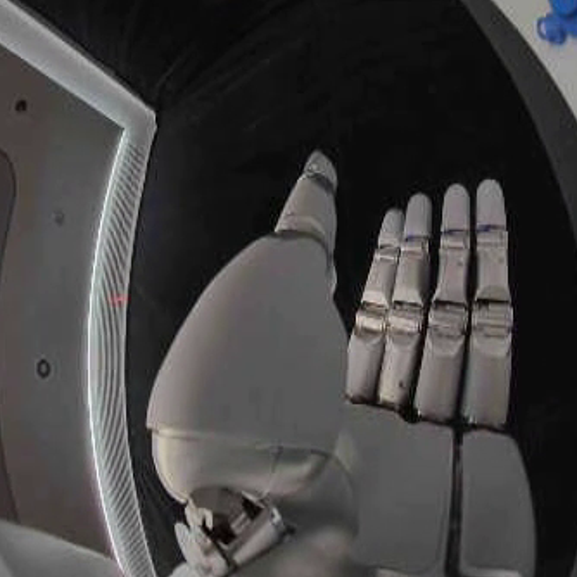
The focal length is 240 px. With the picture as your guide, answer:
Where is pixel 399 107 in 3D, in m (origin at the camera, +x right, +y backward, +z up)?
(0.322, -0.565, 0.436)

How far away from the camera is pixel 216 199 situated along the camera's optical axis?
0.918 metres

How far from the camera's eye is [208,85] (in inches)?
45.30

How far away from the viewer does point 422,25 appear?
53.5 centimetres

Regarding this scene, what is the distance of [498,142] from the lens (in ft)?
1.295

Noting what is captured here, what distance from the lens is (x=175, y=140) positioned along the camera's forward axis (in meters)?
1.226

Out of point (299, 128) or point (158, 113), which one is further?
point (158, 113)

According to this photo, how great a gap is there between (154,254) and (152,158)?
0.631 metres

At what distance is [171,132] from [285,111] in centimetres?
91.3

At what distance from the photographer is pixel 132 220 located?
130.8cm

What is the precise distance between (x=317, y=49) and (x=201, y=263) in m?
0.850

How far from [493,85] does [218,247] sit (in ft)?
3.379

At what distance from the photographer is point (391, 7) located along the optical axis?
0.605m

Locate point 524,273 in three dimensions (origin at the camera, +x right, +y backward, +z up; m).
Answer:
(0.489, -0.329, 0.015)

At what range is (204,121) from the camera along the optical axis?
3.561 ft

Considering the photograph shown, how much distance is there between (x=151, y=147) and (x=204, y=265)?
1.074 meters

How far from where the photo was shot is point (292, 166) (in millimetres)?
736

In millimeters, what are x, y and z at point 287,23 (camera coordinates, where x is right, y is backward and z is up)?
(-51, -891, 1064)

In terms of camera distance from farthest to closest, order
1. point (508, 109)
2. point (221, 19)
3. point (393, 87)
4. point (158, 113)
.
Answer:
point (158, 113), point (221, 19), point (393, 87), point (508, 109)

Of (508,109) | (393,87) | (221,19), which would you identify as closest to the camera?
(508,109)

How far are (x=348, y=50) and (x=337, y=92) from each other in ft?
0.596

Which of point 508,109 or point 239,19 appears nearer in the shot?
point 508,109

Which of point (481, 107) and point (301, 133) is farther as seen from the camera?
point (301, 133)
